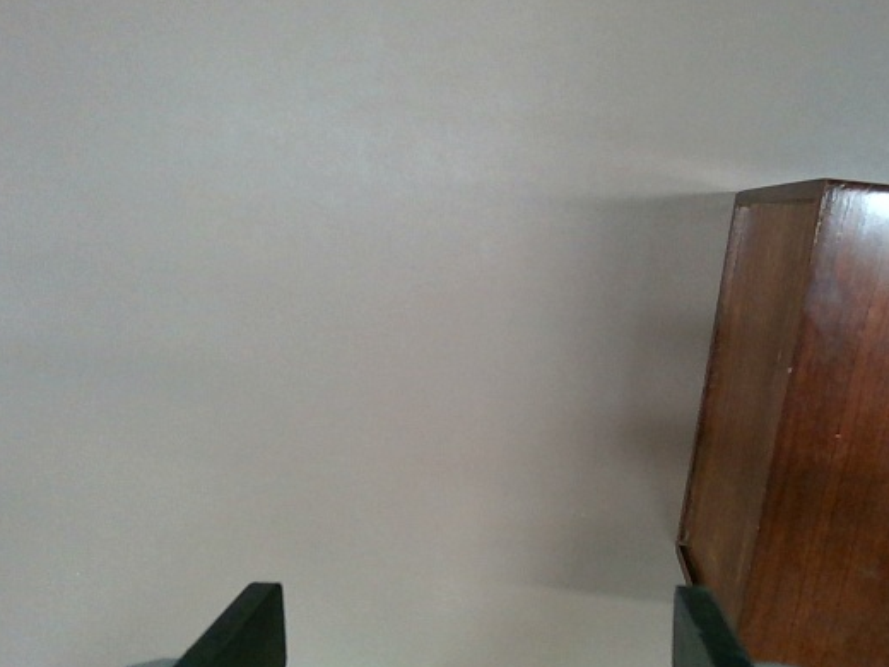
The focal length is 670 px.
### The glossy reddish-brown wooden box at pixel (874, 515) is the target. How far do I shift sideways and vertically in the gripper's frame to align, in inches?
right by 9.3 in, down by 2.1 in

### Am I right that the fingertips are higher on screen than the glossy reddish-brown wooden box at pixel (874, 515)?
no

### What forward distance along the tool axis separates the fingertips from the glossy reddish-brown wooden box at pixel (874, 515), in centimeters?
25.1 cm

